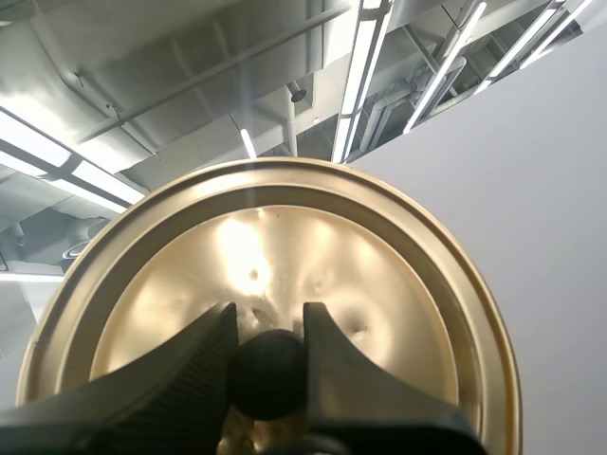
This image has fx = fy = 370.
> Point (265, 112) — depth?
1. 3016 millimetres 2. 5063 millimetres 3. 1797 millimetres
1
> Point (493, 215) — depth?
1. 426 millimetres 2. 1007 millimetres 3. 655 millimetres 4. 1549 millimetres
1
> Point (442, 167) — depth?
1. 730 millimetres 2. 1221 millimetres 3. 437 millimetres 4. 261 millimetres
3
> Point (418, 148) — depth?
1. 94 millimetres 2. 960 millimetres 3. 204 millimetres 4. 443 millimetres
4
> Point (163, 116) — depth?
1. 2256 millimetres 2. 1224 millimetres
1
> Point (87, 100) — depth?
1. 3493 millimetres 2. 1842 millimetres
2
